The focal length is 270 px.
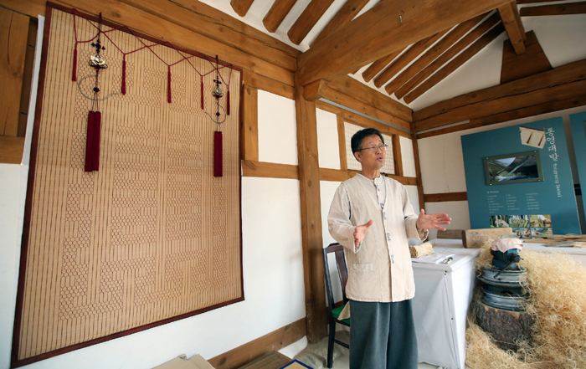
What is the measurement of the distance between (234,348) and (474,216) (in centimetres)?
378

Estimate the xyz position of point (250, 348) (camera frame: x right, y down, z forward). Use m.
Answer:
(-0.32, 1.24, 2.02)

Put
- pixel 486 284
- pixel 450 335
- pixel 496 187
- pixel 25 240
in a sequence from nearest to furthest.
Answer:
pixel 25 240 → pixel 450 335 → pixel 486 284 → pixel 496 187

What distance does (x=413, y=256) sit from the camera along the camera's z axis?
86.4 inches

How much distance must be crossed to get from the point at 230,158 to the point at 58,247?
1151 millimetres

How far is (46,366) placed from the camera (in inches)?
51.8

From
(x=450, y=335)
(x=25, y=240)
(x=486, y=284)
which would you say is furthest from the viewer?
(x=486, y=284)

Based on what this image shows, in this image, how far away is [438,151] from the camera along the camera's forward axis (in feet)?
14.8

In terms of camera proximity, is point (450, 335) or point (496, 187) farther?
point (496, 187)

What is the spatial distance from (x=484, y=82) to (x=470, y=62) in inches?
15.5

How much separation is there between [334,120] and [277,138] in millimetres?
1042

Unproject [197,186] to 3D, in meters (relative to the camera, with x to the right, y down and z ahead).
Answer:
(-0.68, 0.01, 1.90)

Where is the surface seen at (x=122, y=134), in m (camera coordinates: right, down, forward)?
(-1.05, -0.31, 1.63)

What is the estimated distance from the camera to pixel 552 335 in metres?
1.89

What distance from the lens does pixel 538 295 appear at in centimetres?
200

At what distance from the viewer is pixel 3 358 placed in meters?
1.21

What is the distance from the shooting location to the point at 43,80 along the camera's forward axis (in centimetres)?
142

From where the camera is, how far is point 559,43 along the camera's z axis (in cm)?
342

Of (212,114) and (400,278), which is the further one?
(212,114)

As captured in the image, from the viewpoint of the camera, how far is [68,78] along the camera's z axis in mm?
1497

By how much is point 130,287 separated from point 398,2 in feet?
8.72

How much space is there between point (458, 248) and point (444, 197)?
1890mm

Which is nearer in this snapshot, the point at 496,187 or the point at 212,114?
the point at 212,114
